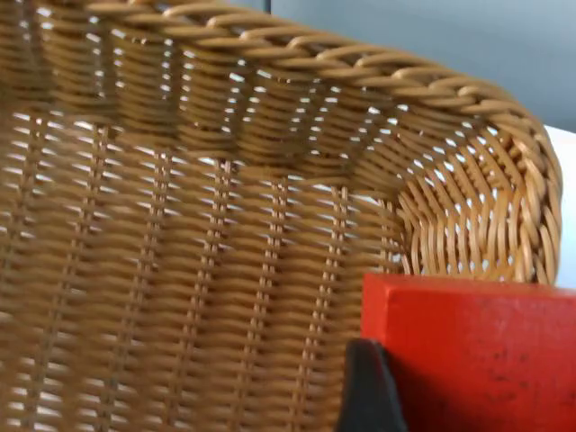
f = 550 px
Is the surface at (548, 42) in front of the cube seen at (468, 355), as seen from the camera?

no

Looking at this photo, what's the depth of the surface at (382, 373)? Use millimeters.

100 millimeters

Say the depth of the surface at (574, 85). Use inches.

15.5 inches

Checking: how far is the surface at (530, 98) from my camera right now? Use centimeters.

40.8 centimeters

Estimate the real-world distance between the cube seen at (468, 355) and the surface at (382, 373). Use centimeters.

2.2 centimeters

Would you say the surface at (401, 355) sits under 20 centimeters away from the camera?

yes

